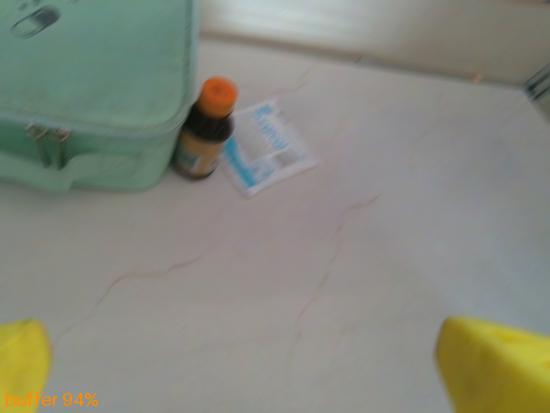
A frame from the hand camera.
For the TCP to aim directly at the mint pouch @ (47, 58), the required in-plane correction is 14.4 cm to the left and 4.0 cm up.
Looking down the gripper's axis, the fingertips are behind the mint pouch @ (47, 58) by 23.4 cm.
